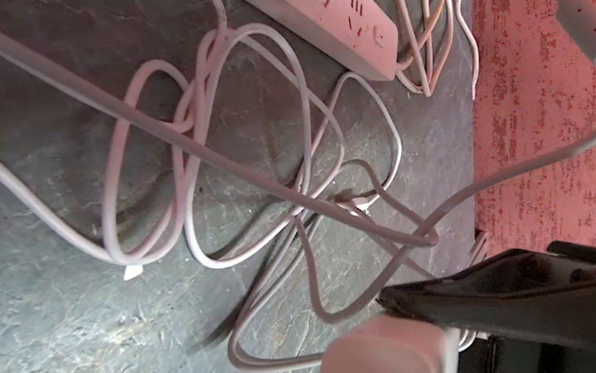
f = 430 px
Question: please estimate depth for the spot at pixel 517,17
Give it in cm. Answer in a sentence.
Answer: The camera sees the spot at pixel 517,17 at a depth of 66.0cm.

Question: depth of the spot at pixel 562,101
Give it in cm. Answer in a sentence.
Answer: Seen from the camera, the spot at pixel 562,101 lies at a depth of 64.7cm.

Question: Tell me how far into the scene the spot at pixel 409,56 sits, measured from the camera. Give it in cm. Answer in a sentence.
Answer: Seen from the camera, the spot at pixel 409,56 lies at a depth of 42.1cm.

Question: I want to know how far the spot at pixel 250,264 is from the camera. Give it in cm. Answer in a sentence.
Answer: The z-distance from the camera to the spot at pixel 250,264 is 26.7cm.

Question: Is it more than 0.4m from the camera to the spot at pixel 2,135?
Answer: nope

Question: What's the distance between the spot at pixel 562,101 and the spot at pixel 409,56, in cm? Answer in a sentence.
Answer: The straight-line distance between the spot at pixel 562,101 and the spot at pixel 409,56 is 39.8cm.

